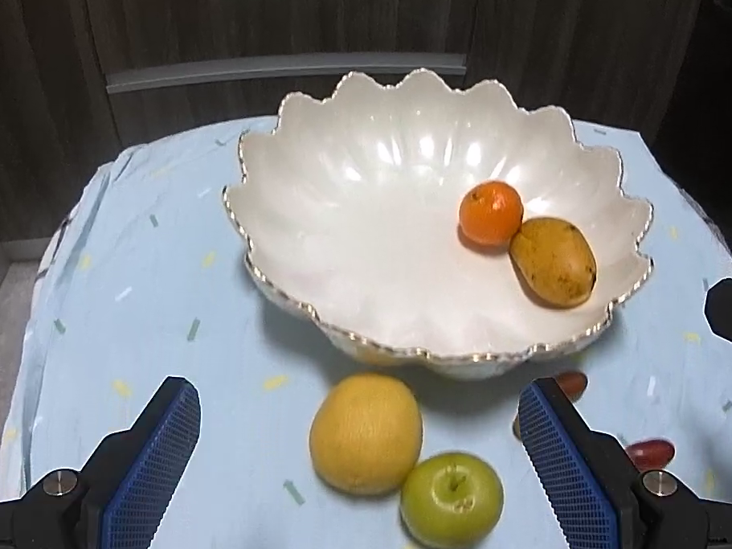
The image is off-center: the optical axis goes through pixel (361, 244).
- Give the position of the green apple in the camera frame (x right, y down, z forward), in metres.
= 0.040, 0.104, 0.195
